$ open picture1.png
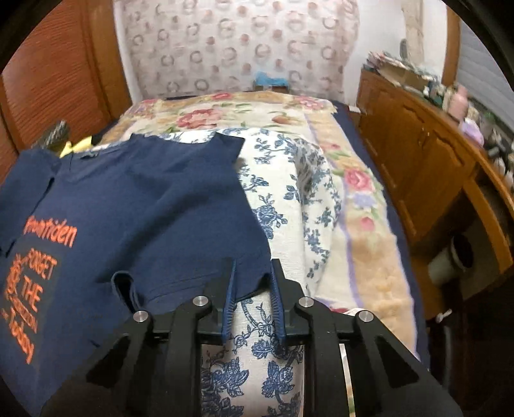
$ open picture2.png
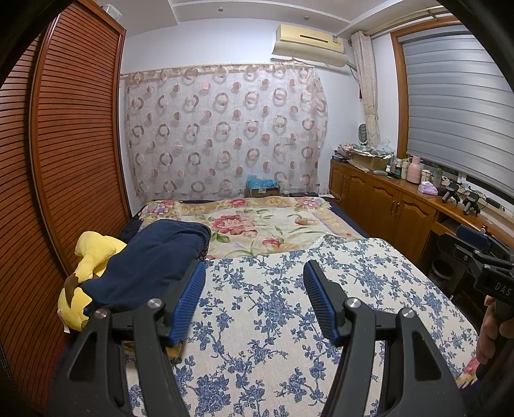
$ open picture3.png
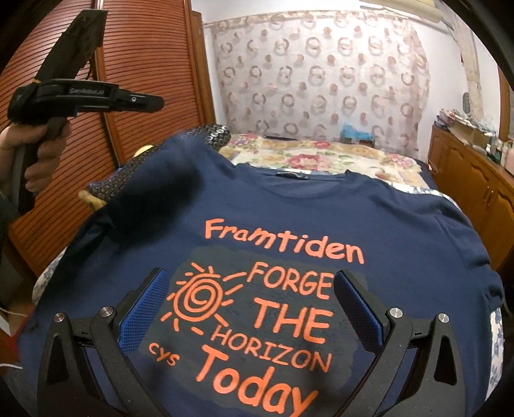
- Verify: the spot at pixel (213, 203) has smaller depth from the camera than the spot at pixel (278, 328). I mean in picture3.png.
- No
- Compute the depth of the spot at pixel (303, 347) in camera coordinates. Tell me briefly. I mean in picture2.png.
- That's 23.9 cm.
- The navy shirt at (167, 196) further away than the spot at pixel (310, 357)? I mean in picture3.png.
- Yes
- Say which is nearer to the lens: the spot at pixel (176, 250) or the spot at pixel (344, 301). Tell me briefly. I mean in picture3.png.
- That's the spot at pixel (344, 301).
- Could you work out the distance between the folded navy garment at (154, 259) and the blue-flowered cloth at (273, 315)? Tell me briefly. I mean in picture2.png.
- Looks like 22.0 cm.
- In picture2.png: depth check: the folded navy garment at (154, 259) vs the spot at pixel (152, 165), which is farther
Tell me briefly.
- It would be the spot at pixel (152, 165).
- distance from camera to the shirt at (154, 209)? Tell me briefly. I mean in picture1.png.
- The camera is 14.7 cm from the shirt at (154, 209).
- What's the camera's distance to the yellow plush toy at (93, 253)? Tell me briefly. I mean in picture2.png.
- Maybe 43.9 cm.
